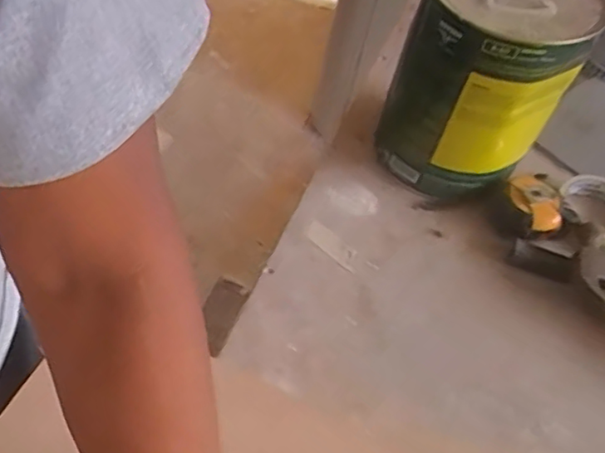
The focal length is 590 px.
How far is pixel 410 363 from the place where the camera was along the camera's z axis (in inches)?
21.88

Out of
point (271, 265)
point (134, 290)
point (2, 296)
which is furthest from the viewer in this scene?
point (271, 265)

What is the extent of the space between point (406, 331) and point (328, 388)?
0.10 m

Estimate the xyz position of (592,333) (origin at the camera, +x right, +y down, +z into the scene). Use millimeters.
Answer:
(275, 104, 599)

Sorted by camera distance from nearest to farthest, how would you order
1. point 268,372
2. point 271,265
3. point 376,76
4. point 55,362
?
1. point 55,362
2. point 268,372
3. point 271,265
4. point 376,76

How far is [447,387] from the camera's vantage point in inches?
21.39

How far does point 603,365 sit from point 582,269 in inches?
3.64

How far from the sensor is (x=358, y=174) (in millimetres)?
693

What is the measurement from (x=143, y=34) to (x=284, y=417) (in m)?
0.33

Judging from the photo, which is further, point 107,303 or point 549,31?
point 549,31

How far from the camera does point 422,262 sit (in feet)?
2.10

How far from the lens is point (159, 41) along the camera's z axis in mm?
231

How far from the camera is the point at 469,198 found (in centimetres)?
66.3

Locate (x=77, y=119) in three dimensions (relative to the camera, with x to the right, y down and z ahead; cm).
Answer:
(-7.9, -3.8, 20.5)

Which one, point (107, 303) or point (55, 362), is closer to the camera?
point (107, 303)

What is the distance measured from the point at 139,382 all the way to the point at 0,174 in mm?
113

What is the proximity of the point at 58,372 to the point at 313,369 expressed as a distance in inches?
11.22

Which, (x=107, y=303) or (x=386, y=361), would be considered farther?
(x=386, y=361)

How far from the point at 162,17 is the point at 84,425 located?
20.2 cm

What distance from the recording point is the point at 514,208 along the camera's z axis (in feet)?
2.12

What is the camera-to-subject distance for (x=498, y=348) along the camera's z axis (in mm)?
581

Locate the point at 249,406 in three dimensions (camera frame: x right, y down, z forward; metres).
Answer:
(-0.041, 0.141, 0.455)

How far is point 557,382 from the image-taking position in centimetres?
56.3
